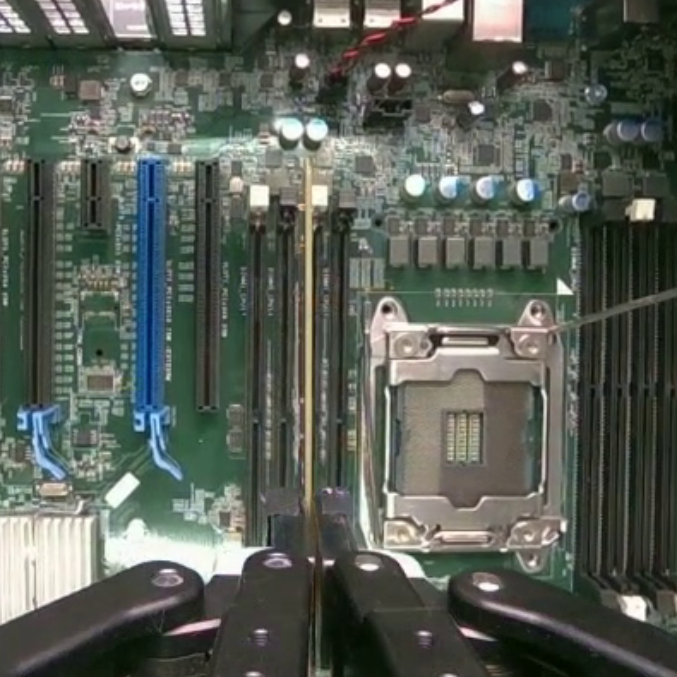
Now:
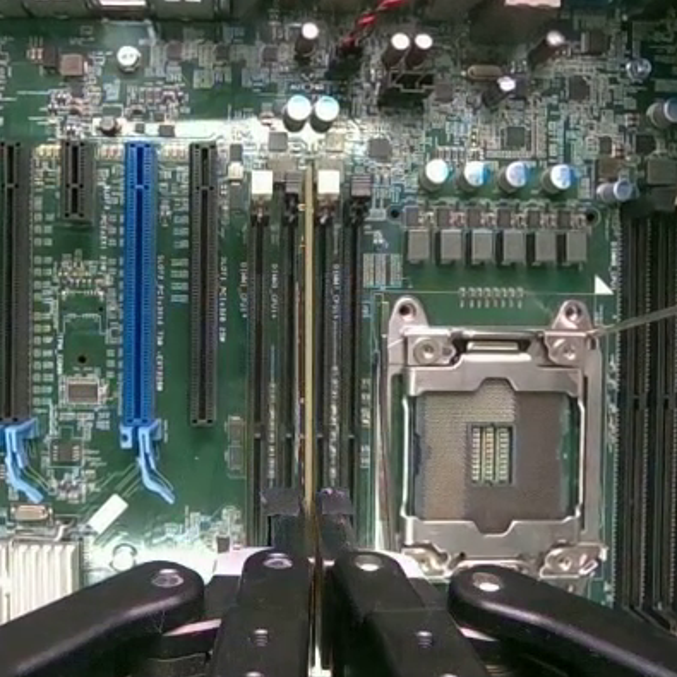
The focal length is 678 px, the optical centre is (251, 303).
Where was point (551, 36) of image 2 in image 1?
[516, 65]
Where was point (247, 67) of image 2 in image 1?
[246, 92]
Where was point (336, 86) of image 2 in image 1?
[326, 109]
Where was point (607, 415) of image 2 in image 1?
[568, 403]
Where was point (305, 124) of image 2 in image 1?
[298, 143]
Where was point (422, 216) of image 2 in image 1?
[402, 225]
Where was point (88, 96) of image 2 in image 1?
[104, 118]
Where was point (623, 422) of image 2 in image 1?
[581, 409]
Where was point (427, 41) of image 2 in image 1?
[406, 70]
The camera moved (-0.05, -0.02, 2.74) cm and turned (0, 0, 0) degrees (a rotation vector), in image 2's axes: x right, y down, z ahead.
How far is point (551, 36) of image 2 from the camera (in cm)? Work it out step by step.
Match in image 1: (516, 65)
Lens distortion: small
With the camera's turn undone = (516, 65) rotated by (0, 0, 0) degrees = (516, 65)
Disparity in x = 516 - 551 = -35 px
Pixels from centre = 516 - 251 = 265 px
Depth = (focal length * move right - pixels from centre * move ahead) / disparity = (678 * (-0.05) - 265 * 2.74) / (-35) = (-33.9 - 726.1) / (-35) = -760 / (-35) = 21.7 cm
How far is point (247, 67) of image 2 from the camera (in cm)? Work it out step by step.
Match in image 1: (246, 92)
Lens distortion: small
With the camera's turn undone = (246, 92) rotated by (0, 0, 0) degrees = (246, 92)
Disparity in y = 92 - 67 = 25 px
Pixels from centre = 92 - 303 = -211 px
Depth = (focal length * move down - pixels from centre * move ahead) / disparity = (678 * (-0.02) - (-211) * 2.74) / 25 = (-13.56 - (-578.14)) / 25 = 564.58 / 25 = 22.6 cm
